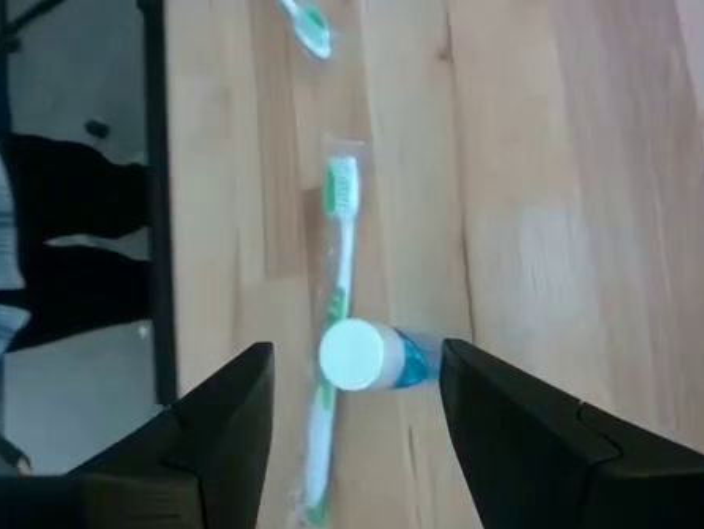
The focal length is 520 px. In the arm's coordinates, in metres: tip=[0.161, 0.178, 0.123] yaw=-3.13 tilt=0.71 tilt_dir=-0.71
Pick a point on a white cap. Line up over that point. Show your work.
White cap: pixel (354, 356)
Where the gripper would land: (512, 348)
Error right in the picture ≈ -0.028 m
Error up in the picture ≈ 0.000 m
Picture right, in the arm's axes = (cos(yaw), sin(yaw)) = (cos(-3.13), sin(-3.13)) = (-1.000, -0.012)
Picture up, in the arm's axes = (-sin(yaw), cos(yaw)) = (0.012, -1.000)
Move = error right × picture right + error up × picture up = -0.028 × (-1.000, -0.012) + 0.000 × (0.012, -1.000) = (0.028, 0.000) m
Target = tip + move = (0.161, 0.178) + (0.028, 0.000) = (0.189, 0.178) m
Length of the move = √(0.028² + 0.000²) = 0.028 m
Lined up before moving (within 0.02 m)? 0.028 ≥ 0.02, so no
